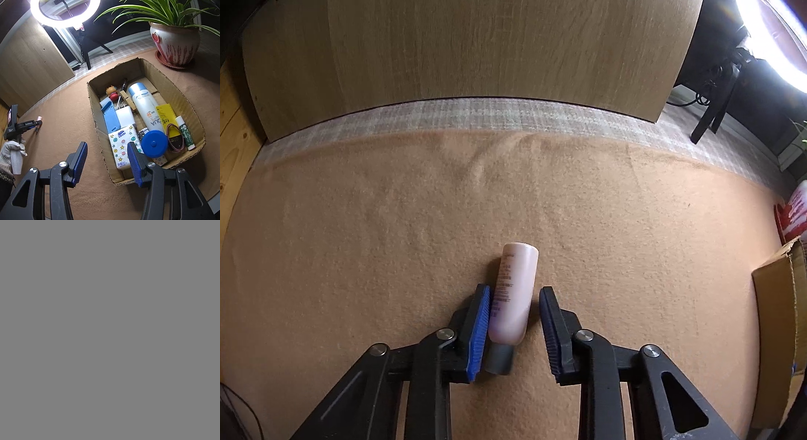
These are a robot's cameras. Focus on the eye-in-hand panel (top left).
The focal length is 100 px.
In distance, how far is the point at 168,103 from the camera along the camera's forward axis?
0.718 feet

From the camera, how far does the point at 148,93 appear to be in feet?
0.731

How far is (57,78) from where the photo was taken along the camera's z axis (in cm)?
46.3

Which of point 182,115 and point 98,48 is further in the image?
point 98,48

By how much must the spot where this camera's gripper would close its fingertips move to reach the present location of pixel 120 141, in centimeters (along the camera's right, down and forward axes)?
(2.2, 1.2, 6.1)

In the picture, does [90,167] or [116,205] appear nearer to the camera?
[116,205]

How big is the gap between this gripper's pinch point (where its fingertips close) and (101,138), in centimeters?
5.8

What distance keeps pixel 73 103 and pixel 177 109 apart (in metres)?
0.324

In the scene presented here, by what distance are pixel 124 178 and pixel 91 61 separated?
0.511m

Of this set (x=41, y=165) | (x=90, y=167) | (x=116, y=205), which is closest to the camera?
(x=116, y=205)

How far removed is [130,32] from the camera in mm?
473

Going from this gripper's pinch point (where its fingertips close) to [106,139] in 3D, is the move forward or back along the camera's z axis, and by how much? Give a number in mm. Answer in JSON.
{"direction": "forward", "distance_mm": 75}

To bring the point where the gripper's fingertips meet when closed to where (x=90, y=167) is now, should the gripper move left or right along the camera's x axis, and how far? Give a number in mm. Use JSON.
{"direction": "left", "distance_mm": 44}

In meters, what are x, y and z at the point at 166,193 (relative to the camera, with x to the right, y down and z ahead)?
(0.110, 0.156, 0.128)

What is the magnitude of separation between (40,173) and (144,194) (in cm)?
18.7

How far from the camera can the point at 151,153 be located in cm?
15.7

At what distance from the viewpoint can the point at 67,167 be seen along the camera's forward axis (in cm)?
7.0

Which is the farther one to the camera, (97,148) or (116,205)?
(97,148)

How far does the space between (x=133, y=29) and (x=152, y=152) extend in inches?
24.34

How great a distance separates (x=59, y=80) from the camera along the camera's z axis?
471 mm

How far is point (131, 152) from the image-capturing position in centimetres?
9.8

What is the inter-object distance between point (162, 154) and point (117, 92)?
0.201m

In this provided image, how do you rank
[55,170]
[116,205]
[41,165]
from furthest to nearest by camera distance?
[41,165]
[116,205]
[55,170]

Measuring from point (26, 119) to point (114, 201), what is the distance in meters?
0.640

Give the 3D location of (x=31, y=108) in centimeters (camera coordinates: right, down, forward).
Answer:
(-48.7, -1.7, 52.3)

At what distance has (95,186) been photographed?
0.186 m

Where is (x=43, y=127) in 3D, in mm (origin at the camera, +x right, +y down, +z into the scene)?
(-277, 69, 367)
